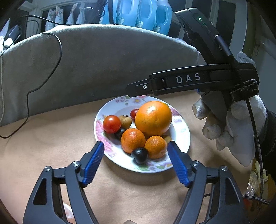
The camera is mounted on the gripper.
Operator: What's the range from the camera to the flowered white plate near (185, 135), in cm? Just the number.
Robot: 18.3
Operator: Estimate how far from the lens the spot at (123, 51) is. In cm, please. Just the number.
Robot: 20.5
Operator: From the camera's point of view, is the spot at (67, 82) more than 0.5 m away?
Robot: no
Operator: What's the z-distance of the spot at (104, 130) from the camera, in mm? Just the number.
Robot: 167
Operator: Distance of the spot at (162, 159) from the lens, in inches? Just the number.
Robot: 5.9
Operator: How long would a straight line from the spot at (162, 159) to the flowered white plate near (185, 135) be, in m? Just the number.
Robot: 0.069
